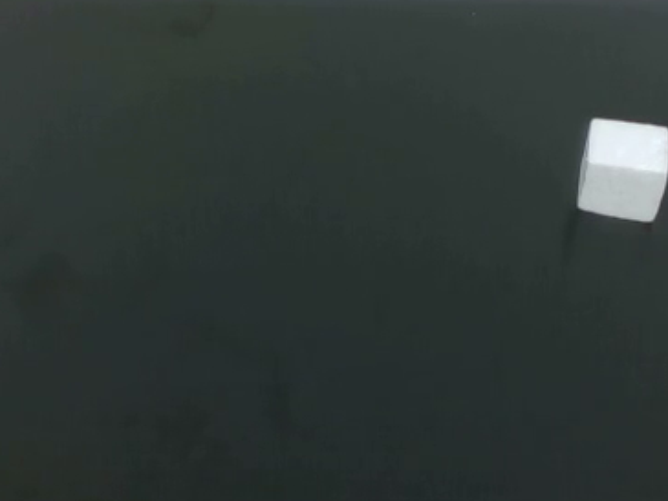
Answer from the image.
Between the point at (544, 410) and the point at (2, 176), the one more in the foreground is the point at (544, 410).
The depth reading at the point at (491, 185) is 49.9 cm.
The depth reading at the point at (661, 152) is 47.5 cm.
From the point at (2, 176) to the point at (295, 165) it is 12.8 cm.
